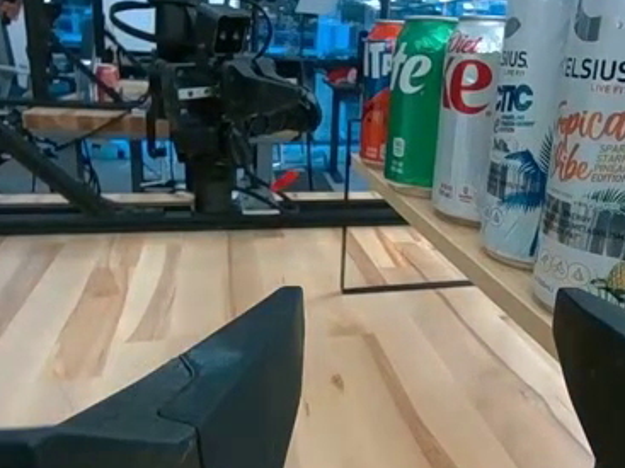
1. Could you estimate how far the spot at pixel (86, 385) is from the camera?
39.9cm
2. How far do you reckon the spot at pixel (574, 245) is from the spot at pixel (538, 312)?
3.4cm
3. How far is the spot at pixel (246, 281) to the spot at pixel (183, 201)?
26.0cm
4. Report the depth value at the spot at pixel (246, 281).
55.5cm
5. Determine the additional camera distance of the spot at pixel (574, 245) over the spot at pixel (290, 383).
11.9cm
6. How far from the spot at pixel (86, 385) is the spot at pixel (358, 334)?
20.0cm
